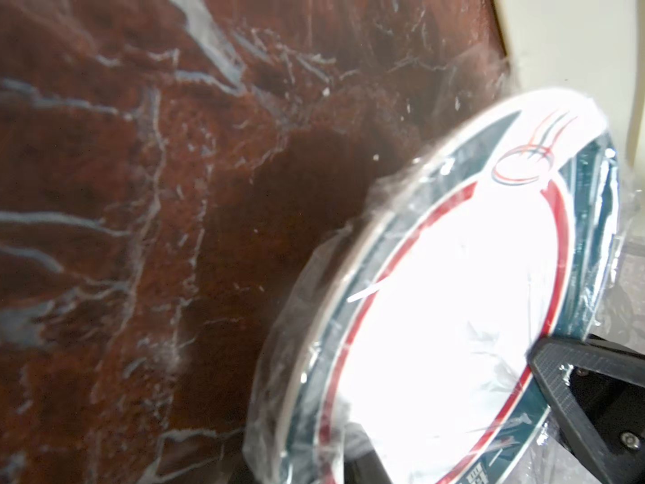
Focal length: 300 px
- Project the fingertip-to-plastic wrap at [471, 265] vector onto the approach axis: how long is it? (in centimetres) Answer in JSON.
- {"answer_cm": 4.2}
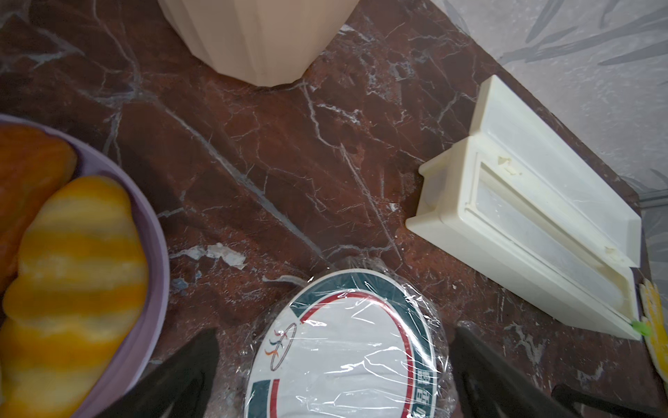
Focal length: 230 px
- Project the fingertip-to-purple plate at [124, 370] vector onto the approach axis: how long is it? (in centimetres) Answer in JSON.
- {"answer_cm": 2.1}
